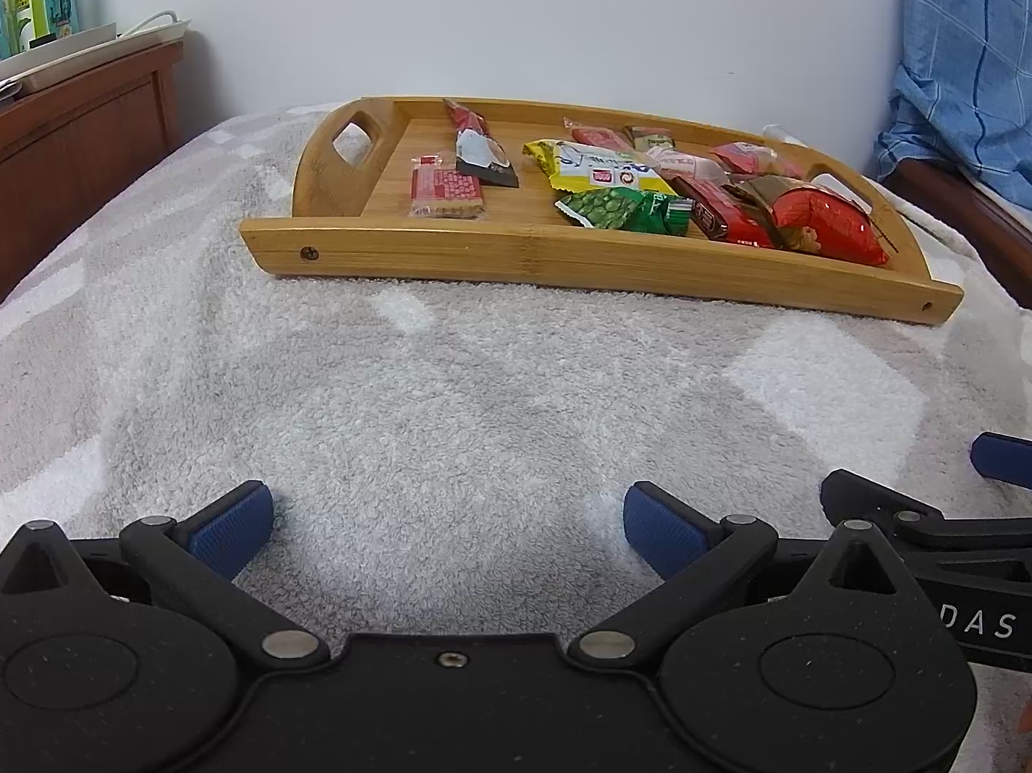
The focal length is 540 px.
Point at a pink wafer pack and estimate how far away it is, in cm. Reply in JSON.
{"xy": [445, 188], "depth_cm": 27.0}
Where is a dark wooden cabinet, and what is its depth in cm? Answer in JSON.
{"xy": [22, 191], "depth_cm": 31.3}
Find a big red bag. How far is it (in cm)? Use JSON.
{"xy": [825, 224], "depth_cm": 22.9}
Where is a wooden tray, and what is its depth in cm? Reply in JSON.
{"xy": [528, 253], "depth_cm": 21.5}
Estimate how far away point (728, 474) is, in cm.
15.8
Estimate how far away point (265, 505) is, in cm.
13.8
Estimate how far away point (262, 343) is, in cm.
20.3
